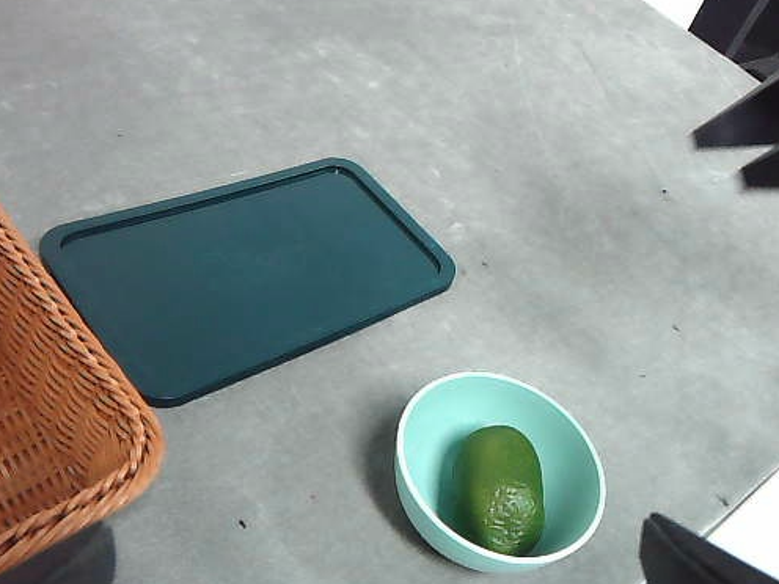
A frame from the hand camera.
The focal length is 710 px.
**Question:** Along the approach direction, how far is the dark green tray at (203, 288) past the fingertips? Don't use digits.
**Answer:** thirty-six centimetres

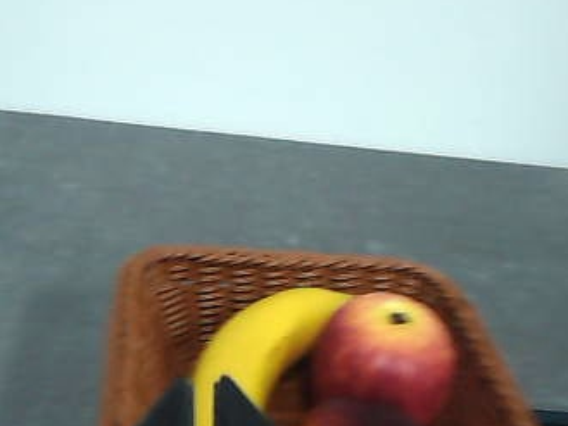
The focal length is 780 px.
**Question:** Along the approach direction, how far is the banana past the fingertips? Don't use digits.
**Answer:** twenty-five centimetres

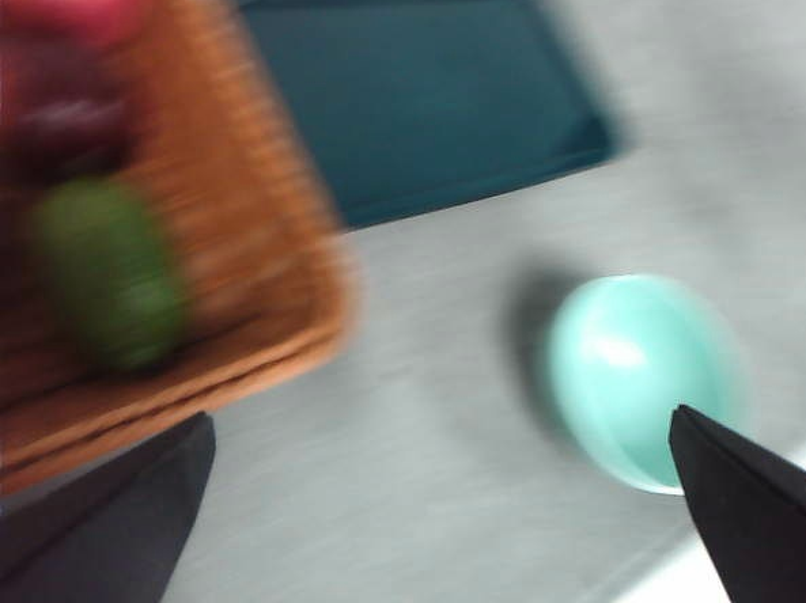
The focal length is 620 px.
**Question:** Along the approach direction, how far is the wicker basket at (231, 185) past the fingertips? Don't use digits.
**Answer:** nineteen centimetres

